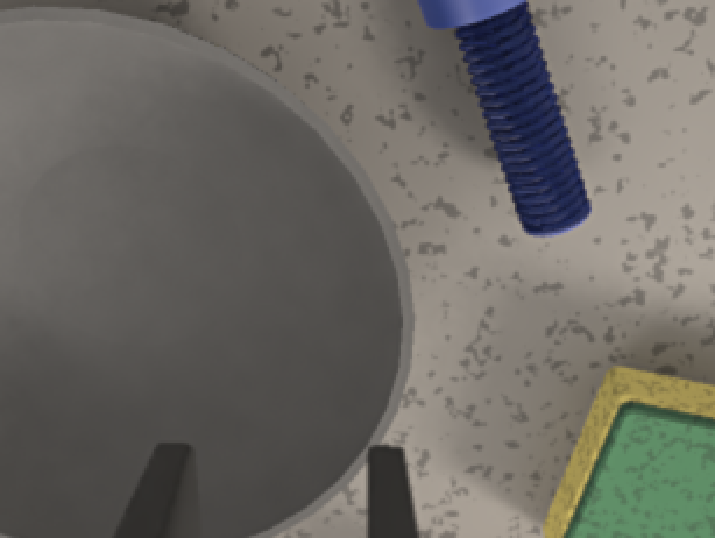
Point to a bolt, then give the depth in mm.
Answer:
(504, 54), 248 mm

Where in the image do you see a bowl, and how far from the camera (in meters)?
[89, 278], 0.302 meters

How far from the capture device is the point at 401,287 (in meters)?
0.251

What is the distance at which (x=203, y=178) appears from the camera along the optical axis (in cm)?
28.6

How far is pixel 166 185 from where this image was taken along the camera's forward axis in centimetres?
28.7

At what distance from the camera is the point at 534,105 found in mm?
253

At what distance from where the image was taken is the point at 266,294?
30.2 cm

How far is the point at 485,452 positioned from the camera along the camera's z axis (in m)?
0.334

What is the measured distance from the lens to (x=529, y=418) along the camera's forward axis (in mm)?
327
